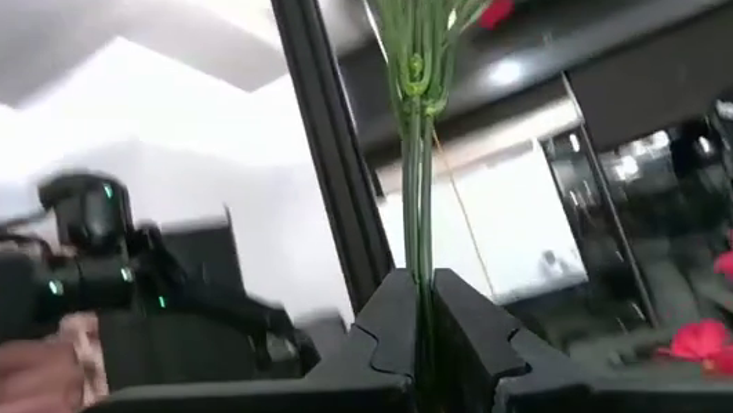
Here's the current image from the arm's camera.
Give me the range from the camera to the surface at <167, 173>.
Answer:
2.93 m.
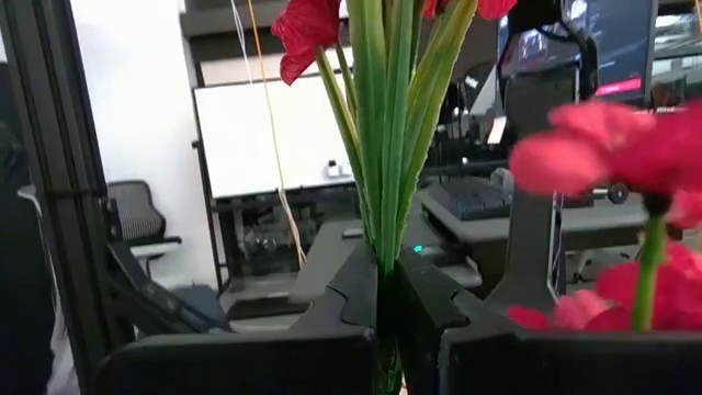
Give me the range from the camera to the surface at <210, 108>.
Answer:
2.71 m.
